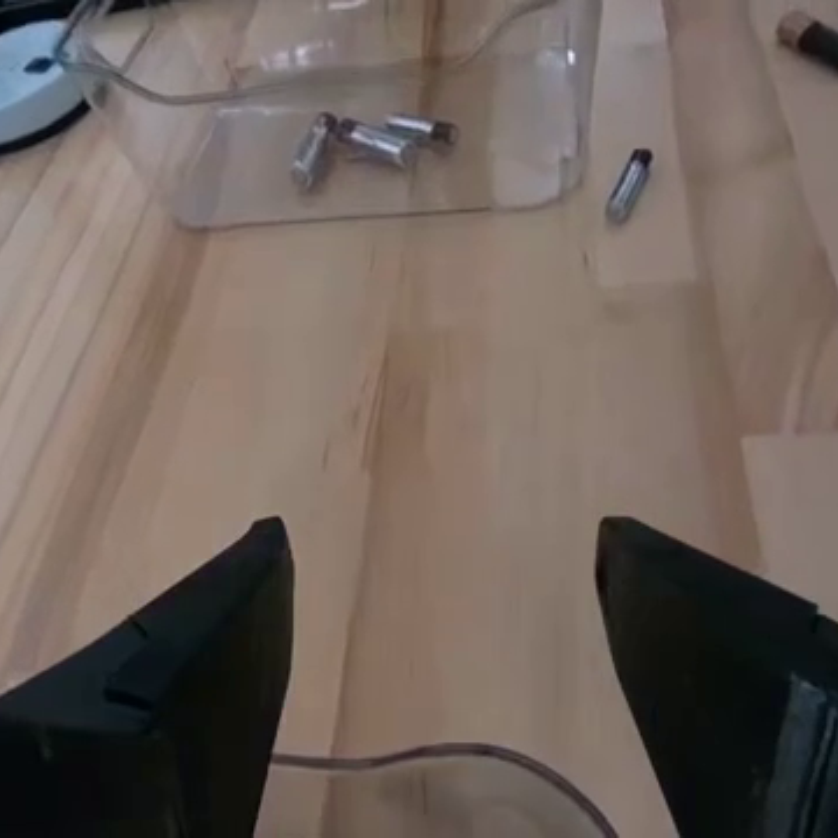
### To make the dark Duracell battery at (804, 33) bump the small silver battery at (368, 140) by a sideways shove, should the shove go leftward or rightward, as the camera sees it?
Leftward

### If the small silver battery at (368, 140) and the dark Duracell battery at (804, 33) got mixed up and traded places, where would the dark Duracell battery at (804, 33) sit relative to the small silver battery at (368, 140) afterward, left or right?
Left

